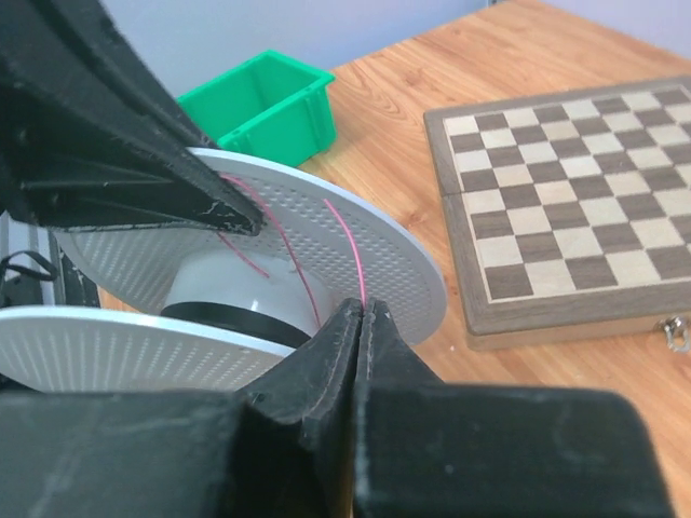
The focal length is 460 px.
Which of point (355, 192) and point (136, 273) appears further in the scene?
point (355, 192)

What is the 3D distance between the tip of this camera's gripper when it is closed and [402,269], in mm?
58

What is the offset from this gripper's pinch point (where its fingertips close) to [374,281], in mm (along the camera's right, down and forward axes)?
(9, -7, 64)

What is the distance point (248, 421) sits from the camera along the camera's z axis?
0.132ft

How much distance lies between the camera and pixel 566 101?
47.3 centimetres

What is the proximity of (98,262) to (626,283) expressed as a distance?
33.5cm

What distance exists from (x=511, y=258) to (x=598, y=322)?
0.078 meters

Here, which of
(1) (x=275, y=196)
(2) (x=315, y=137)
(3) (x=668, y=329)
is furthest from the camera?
(2) (x=315, y=137)

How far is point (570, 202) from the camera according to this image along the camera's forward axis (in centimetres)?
37.9

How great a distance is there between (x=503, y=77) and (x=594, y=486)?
62.2 cm

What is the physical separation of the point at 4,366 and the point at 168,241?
74 millimetres

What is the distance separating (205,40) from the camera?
0.592m

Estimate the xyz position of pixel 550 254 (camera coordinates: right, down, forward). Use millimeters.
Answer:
(159, -4, 349)

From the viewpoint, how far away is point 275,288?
20.5 cm

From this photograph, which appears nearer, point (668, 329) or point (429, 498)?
point (429, 498)

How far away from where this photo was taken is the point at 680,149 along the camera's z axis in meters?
0.396

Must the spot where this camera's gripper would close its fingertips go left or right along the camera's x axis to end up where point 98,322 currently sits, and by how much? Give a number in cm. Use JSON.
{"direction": "left", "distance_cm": 7.3}

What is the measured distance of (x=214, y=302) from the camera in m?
0.198

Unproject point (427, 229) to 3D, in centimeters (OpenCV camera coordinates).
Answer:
(7.6, -2.7, 42.5)

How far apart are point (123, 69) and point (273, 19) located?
1.728ft

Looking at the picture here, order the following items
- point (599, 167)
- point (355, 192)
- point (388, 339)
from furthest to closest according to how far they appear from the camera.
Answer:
1. point (355, 192)
2. point (599, 167)
3. point (388, 339)

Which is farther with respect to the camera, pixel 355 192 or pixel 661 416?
pixel 355 192

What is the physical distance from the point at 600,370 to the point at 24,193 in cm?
33.5

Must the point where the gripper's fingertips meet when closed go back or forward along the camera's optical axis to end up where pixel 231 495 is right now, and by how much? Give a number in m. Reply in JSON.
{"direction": "back", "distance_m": 0.112}

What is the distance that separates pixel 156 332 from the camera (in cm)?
13.5

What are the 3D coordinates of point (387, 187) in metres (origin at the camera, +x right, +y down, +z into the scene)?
(0.043, -0.073, 0.472)

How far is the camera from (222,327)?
0.626 ft
